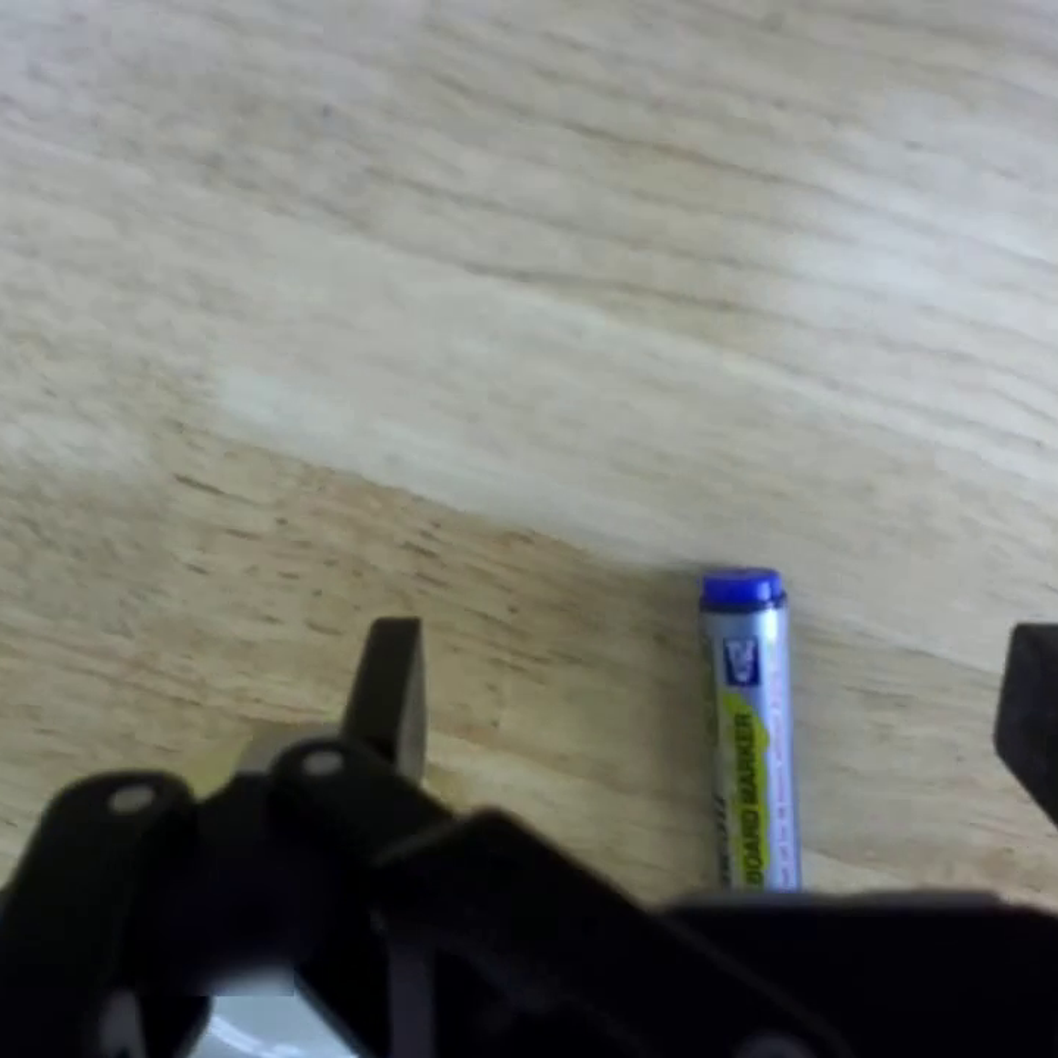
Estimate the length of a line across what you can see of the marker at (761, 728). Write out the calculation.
Real span ≈ 1.7 cm
Opposite edges: (713, 731), (791, 727)
Span in pixels = √((791 - 713)² + (731 - 727)²) = 78 px
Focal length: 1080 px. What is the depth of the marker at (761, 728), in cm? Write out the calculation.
Depth = focal length × real span / span in pixels = 1080 × 1.7 / 78 = 23.5 cm
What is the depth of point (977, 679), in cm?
24.1
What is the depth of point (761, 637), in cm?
23.4
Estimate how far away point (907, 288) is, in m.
0.23
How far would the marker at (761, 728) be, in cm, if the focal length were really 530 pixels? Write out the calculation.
Depth = focal length × real span / span in pixels = 530 × 1.7 / 78 = 11.6 cm
